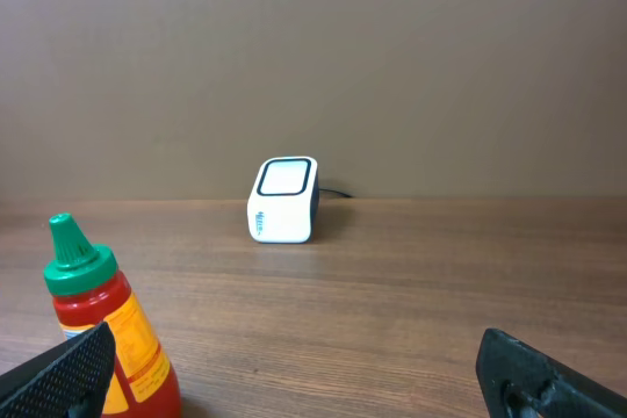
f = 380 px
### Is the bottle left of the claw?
yes

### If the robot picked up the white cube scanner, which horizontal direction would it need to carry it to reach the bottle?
left

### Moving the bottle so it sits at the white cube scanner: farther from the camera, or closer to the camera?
farther

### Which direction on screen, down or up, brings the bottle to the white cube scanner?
up

